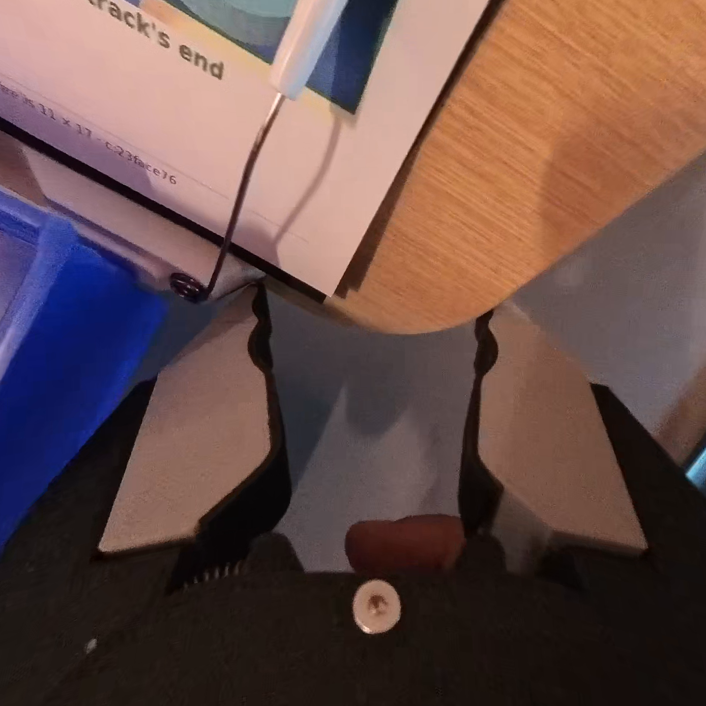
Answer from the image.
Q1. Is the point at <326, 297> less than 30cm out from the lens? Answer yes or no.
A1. yes

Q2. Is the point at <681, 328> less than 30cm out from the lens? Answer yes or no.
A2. yes

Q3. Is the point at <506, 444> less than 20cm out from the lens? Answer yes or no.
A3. yes

